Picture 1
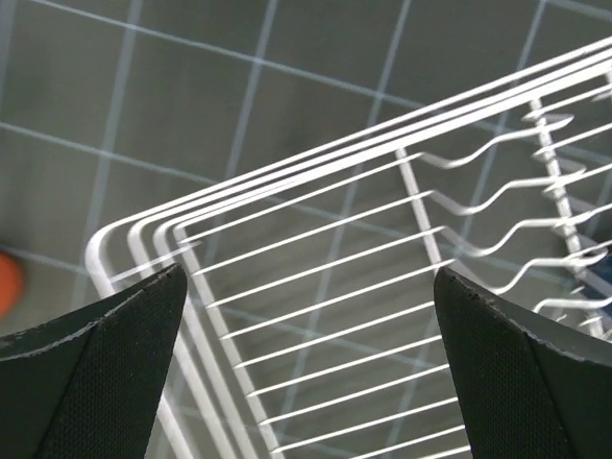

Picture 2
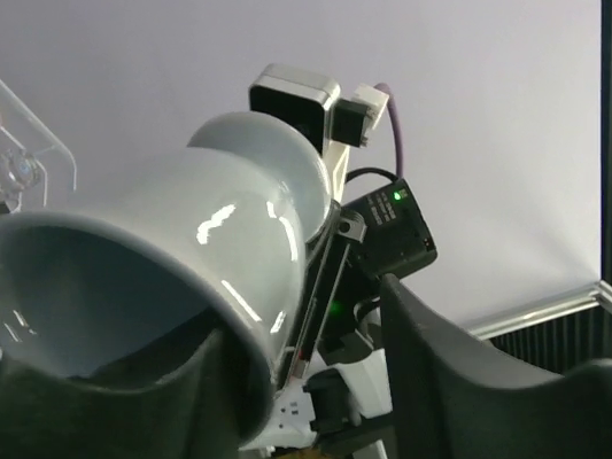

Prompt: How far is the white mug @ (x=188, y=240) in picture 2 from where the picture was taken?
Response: approximately 10 centimetres

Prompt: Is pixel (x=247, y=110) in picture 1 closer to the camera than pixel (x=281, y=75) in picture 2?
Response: no

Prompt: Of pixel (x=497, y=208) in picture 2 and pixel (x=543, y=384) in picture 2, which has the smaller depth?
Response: pixel (x=543, y=384) in picture 2

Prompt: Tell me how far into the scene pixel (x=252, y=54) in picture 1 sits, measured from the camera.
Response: approximately 34 centimetres

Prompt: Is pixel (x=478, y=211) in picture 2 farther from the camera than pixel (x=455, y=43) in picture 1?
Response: yes

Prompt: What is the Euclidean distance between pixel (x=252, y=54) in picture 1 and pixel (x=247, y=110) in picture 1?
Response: approximately 4 centimetres

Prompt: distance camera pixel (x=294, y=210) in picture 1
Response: approximately 35 centimetres

